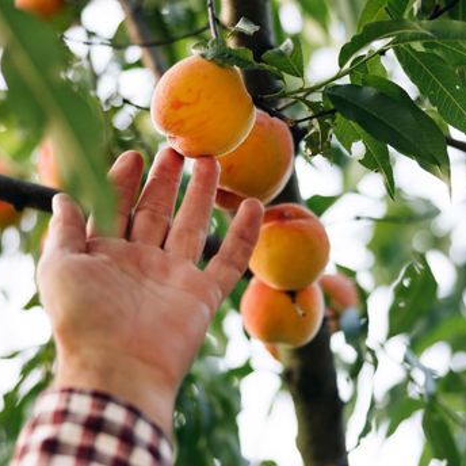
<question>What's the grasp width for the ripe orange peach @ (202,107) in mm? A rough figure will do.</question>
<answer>Approximately 73mm</answer>
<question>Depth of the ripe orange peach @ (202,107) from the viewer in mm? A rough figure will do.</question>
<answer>Approximately 1048mm</answer>
